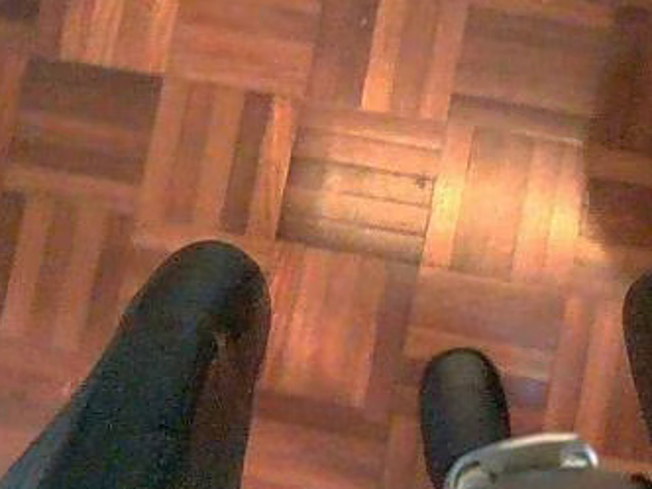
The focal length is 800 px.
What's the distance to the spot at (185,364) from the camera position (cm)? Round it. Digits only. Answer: 7
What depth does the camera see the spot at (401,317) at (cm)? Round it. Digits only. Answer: 66
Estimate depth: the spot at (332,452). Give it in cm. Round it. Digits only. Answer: 66
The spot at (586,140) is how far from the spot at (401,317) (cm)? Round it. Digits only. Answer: 21
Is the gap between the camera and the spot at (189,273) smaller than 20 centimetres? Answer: yes
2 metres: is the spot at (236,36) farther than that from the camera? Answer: no
